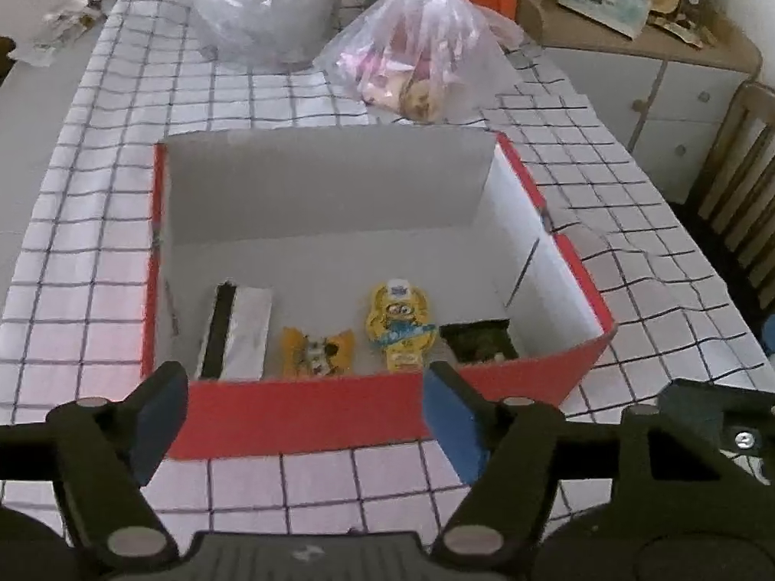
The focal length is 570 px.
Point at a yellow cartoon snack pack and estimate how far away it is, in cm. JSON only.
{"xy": [399, 318], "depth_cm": 43.0}
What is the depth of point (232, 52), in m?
0.701
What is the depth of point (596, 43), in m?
0.844
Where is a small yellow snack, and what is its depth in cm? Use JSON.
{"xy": [305, 356], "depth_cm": 39.1}
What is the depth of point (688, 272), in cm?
49.6
